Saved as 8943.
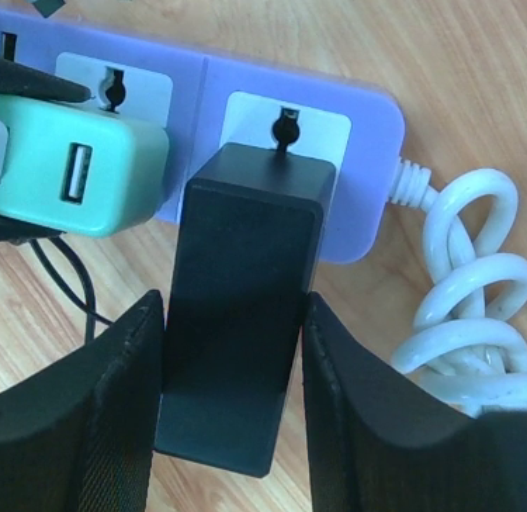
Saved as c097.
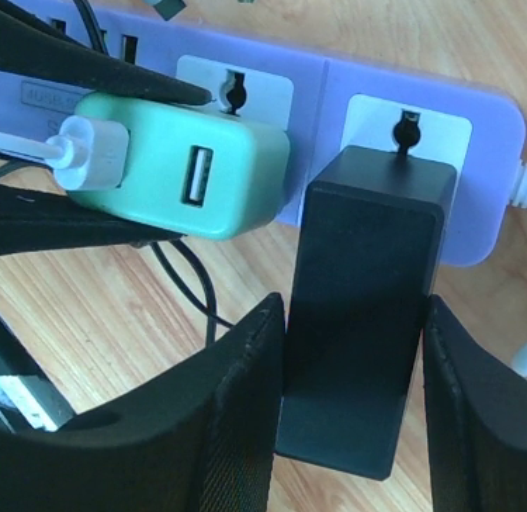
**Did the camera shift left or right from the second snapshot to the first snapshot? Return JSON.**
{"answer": "right"}

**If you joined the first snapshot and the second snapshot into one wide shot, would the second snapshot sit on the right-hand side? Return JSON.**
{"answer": "no"}

